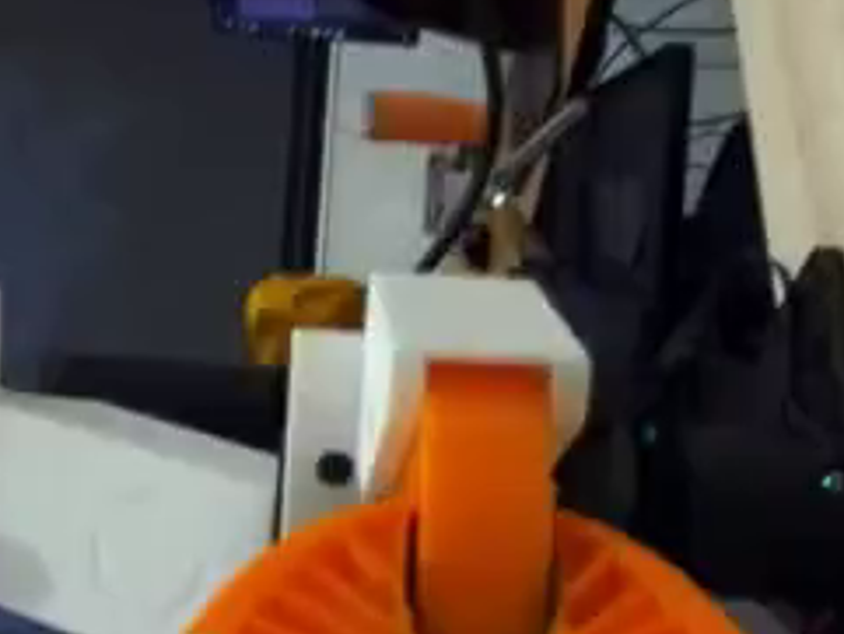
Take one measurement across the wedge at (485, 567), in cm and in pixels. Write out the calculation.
Real span ≈ 1.7 cm
Edges: (410, 570), (553, 566)
Span in pixels = √((553 - 410)² + (570 - 566)²) = 143 px
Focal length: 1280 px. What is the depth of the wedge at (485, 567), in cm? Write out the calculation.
Depth = focal length · real span / span in pixels = 1280 · 1.7 / 143 = 15.2 cm
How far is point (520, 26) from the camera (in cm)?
133.5
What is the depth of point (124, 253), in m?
1.676
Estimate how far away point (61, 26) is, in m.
1.762
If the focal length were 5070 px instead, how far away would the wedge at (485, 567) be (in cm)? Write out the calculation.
Depth = focal length · real span / span in pixels = 5070 · 1.7 / 143 = 60.3 cm
